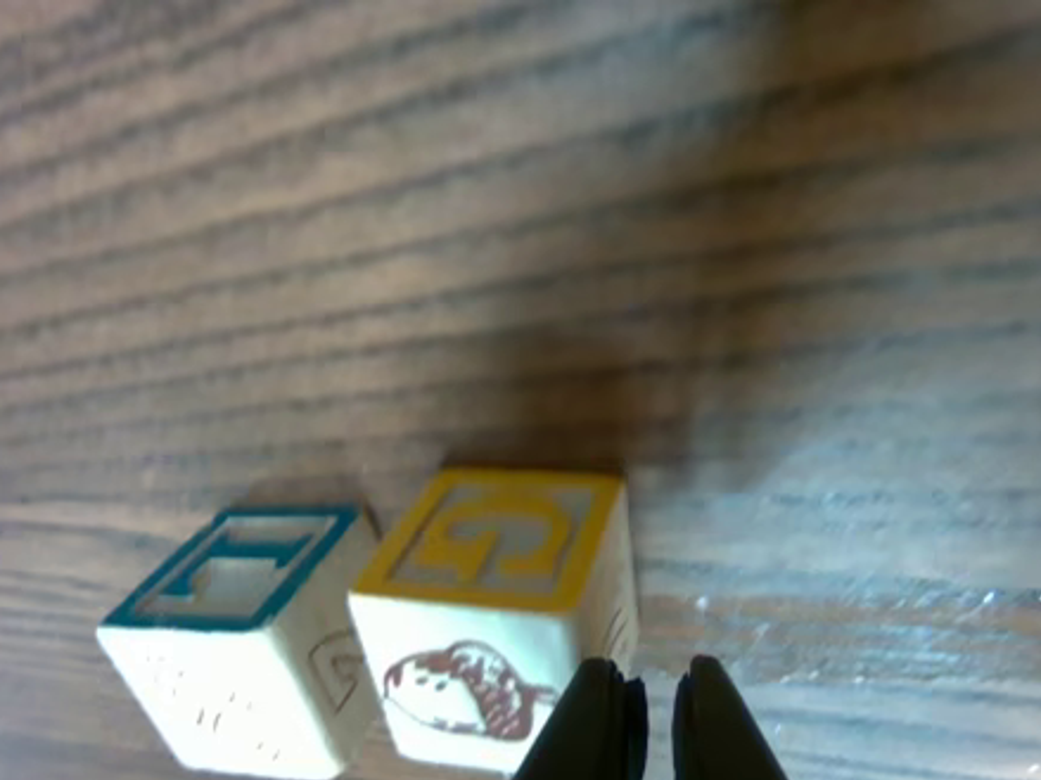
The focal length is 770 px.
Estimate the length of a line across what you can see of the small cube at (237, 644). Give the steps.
Actual span: about 4.1 cm
Edges: (237, 510), (237, 771)
Apparent span = 771 - 510 = 261 px
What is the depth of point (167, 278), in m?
0.114
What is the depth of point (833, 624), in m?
0.119
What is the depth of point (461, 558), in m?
0.101
